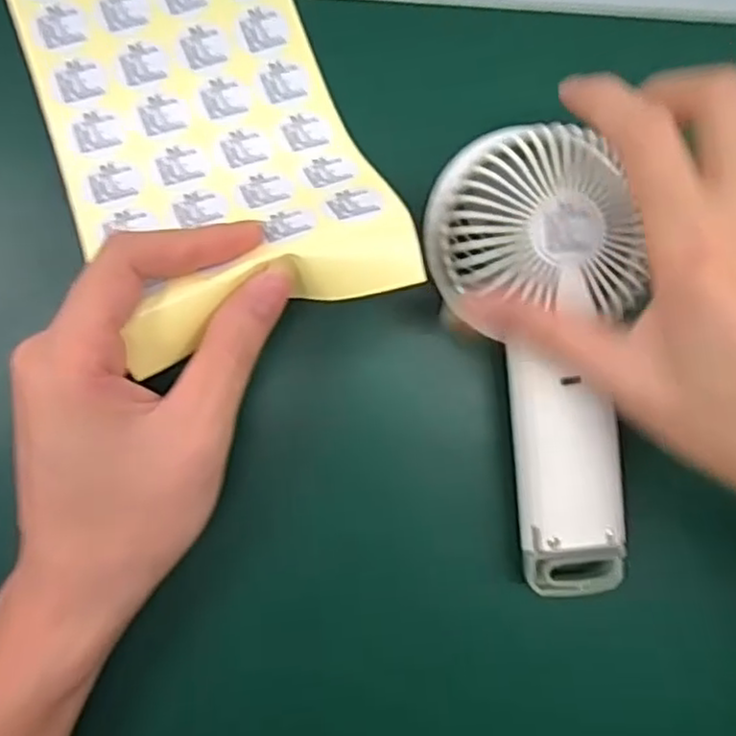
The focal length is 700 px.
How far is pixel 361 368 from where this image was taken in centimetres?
32.8

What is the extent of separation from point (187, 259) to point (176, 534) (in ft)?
0.297

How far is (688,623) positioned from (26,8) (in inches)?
15.36

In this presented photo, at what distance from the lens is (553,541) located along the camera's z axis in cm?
28.0

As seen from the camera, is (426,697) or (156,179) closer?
(156,179)

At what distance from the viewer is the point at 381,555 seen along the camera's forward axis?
0.340 metres

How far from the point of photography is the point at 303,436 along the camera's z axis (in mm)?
323

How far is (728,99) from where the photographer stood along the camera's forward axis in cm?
21.9

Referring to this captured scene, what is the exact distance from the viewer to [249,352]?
236mm

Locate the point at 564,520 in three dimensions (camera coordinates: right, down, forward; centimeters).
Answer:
(7.6, 5.7, 28.1)

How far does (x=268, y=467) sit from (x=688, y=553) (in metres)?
0.195

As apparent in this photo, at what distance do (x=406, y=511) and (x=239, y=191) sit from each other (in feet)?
0.563

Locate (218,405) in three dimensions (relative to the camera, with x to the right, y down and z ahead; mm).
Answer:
(-49, 10, 229)

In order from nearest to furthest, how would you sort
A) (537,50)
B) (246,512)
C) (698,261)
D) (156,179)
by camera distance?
(698,261), (156,179), (246,512), (537,50)

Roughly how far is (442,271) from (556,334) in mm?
65

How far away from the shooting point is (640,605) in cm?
33.7

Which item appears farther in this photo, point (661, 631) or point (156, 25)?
point (661, 631)

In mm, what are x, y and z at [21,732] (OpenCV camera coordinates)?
(-112, 115, 236)

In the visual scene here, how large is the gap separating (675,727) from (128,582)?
0.802 ft

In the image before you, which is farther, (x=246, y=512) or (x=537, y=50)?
(x=537, y=50)

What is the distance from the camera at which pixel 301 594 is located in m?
0.323

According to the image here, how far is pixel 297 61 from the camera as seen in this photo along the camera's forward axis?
28.6 centimetres

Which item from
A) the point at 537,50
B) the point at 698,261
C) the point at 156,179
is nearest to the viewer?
the point at 698,261
